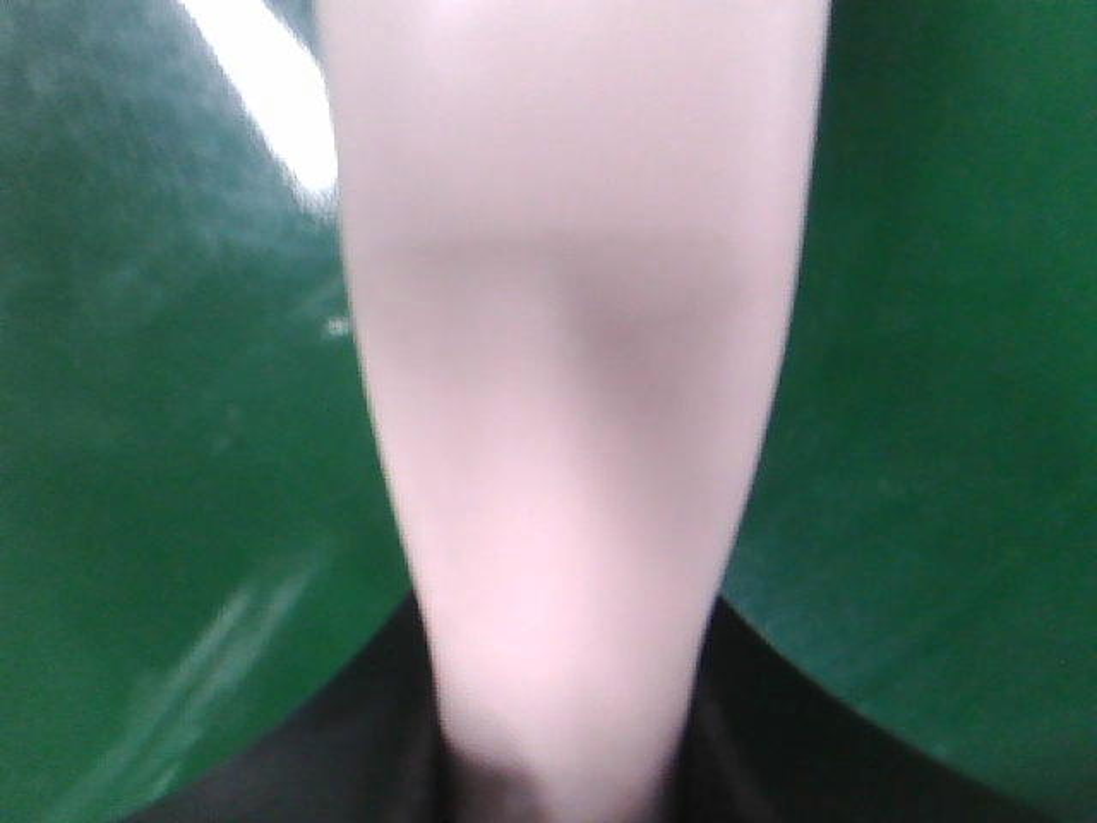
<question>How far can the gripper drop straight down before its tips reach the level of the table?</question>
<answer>2.3 in</answer>
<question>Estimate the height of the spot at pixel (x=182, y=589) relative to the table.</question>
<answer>0.0 in</answer>
